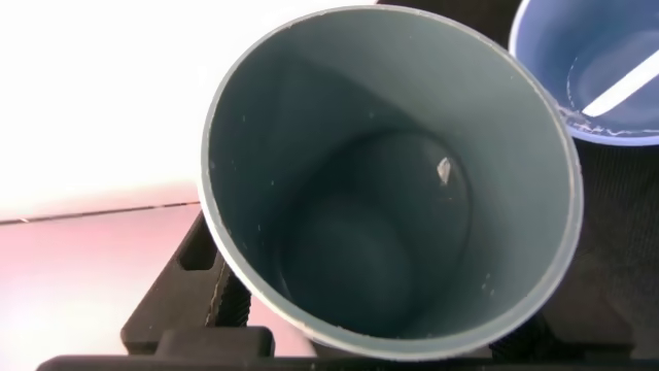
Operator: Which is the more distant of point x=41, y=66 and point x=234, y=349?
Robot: point x=41, y=66
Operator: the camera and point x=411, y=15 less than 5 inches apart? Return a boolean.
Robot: true
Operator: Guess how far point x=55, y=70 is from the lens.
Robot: 12.2 inches
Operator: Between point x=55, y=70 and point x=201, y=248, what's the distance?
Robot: 13.3 inches
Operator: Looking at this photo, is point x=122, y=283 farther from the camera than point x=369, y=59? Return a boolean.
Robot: true
